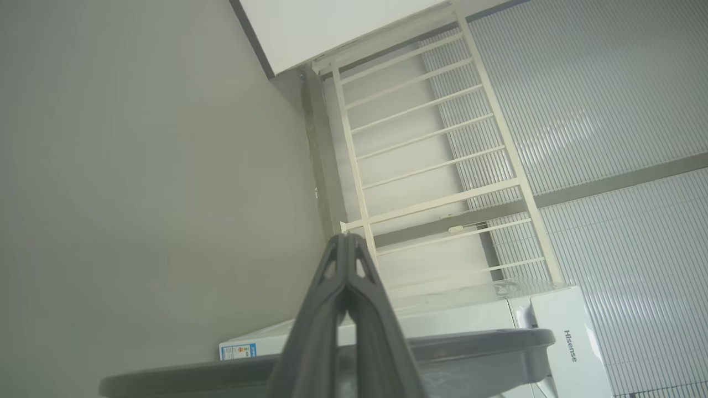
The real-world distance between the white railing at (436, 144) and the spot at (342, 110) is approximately 0.7 m.
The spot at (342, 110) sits 1.8 m from the camera.
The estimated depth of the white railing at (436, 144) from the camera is 1.6 m.
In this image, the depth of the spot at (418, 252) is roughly 1.5 m.
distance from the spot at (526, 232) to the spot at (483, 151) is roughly 0.5 m
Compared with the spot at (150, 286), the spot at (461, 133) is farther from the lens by 0.9 m.
